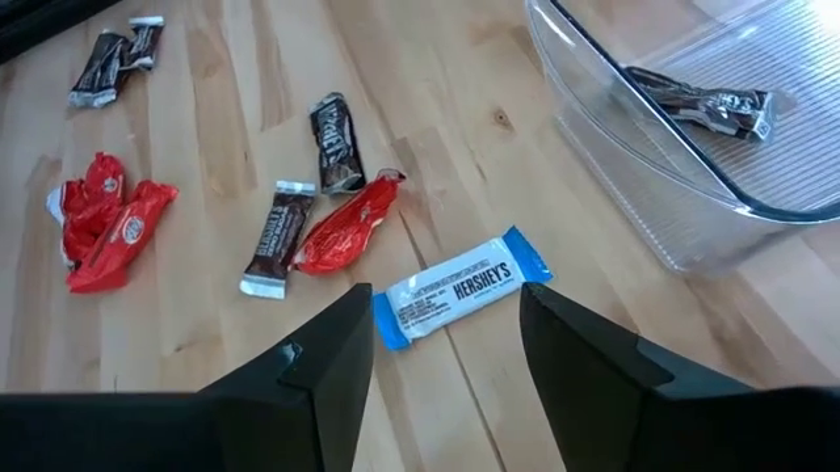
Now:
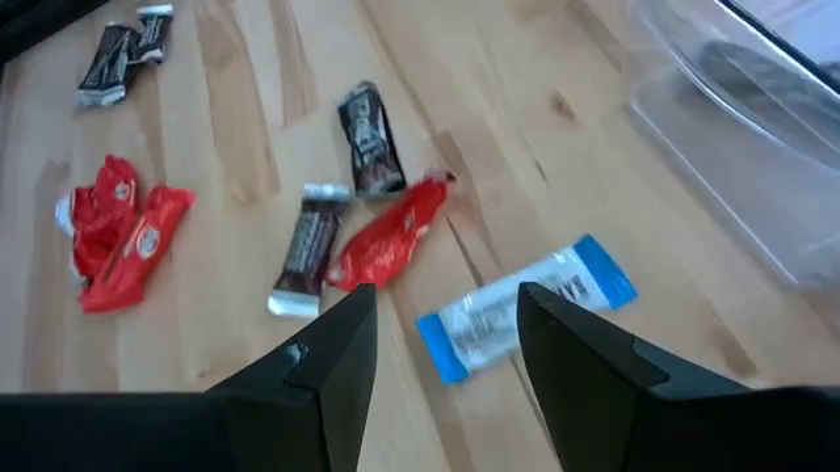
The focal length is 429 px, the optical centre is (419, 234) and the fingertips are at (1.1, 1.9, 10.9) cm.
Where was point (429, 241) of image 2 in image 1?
[382, 231]
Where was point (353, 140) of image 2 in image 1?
[321, 144]
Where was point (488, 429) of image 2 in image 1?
[424, 388]
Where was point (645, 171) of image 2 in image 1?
[566, 175]
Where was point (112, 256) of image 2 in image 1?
[98, 242]
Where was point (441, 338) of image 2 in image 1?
[387, 313]
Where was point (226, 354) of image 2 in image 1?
[201, 331]
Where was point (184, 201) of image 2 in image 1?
[168, 194]
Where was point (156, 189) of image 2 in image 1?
[142, 183]
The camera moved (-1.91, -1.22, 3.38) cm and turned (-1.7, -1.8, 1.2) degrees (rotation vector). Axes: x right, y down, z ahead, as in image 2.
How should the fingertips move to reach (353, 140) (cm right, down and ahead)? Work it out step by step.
In image 1: (321, 144)
Lens distortion: small
With the camera's turn undone = (321, 144) rotated by (1.7, 1.8, -1.2) degrees = (332, 133)
Shift in x = 332 - 353 = -21 px
Pixels from centre = 332 - 419 = -87 px
Depth = (focal length * move right - pixels from centre * move ahead) / shift = (429 * (-1.91) - (-87) * 3.38) / (-21) = (-819.39 - (-294.06)) / (-21) = -525.33 / (-21) = 25.0 cm
Right of the camera = (x - centre x) * depth / focal length = (353 - 419) * 25.0 / 429 = -3.8 cm
Down from the camera = (y - centre y) * depth / focal length = (140 - 234) * 25.0 / 429 = -5.5 cm
From the fingertips = (right, down, depth) - fingertips = (-3.8, -5.5, 25.0) - (1.1, 1.9, 10.9) = (-4.9, -7.4, 14.1) cm
If I closed now, would that point be between the fingertips? no
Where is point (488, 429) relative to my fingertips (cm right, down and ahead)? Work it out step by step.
In image 1: (424, 388)
Lens distortion: small
With the camera's turn undone = (424, 388) rotated by (1.7, 1.8, -1.2) degrees = (440, 374)
Shift in y = 374 - 429 = -55 px
Pixels from centre = 374 - 234 = 140 px
Depth = (focal length * move down - pixels from centre * move ahead) / shift = (429 * (-1.22) - 140 * 3.38) / (-55) = (-523.38 - 473.2) / (-55) = -996.58 / (-55) = 18.1 cm
Right of the camera = (x - centre x) * depth / focal length = (488 - 419) * 18.1 / 429 = 2.9 cm
Down from the camera = (y - centre y) * depth / focal length = (429 - 234) * 18.1 / 429 = 8.2 cm
From the fingertips = (right, down, depth) - fingertips = (2.9, 8.2, 18.1) - (1.1, 1.9, 10.9) = (1.8, 6.3, 7.2) cm
If I closed now, would that point be between the fingertips? no
